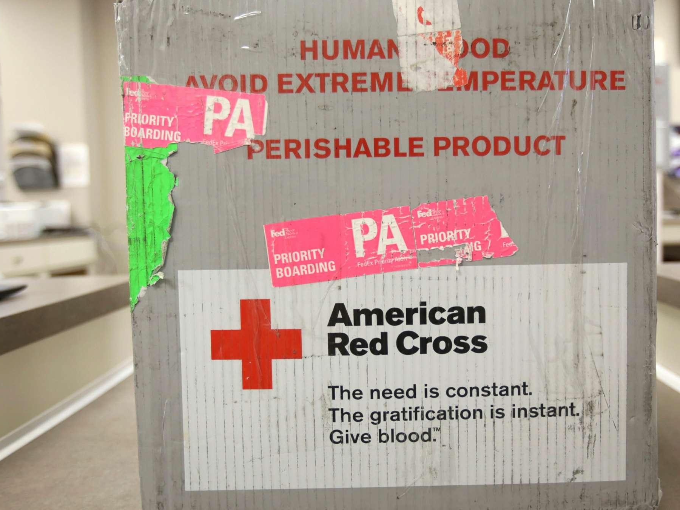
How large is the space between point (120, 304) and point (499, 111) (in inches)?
33.3

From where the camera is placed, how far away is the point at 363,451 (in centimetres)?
52

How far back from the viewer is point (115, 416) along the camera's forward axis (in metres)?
0.82

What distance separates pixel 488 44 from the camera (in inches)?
19.5

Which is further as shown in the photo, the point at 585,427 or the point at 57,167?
the point at 57,167

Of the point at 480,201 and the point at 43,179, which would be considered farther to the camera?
the point at 43,179

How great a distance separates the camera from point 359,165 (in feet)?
1.67

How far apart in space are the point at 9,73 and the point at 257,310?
3.48 meters

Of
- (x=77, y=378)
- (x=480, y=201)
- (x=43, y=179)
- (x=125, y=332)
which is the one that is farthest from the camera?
(x=43, y=179)

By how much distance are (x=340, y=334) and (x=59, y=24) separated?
347cm

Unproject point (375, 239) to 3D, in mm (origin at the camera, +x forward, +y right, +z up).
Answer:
(508, 35, 14)

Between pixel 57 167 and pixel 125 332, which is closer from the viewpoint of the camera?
pixel 125 332

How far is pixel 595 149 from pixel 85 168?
331 centimetres

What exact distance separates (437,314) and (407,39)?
0.85 ft

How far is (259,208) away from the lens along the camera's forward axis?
51 cm

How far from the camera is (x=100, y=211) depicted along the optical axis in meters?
3.43

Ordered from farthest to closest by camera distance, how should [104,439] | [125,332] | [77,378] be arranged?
[125,332], [77,378], [104,439]

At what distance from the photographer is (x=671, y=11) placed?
10.0ft

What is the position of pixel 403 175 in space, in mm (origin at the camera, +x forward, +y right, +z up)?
(505, 60, 75)

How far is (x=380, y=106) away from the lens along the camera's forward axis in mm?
504

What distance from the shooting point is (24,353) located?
80 centimetres

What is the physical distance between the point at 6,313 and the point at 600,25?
0.81 meters

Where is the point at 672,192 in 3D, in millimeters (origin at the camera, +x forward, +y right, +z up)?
(2979, 1912, 360)
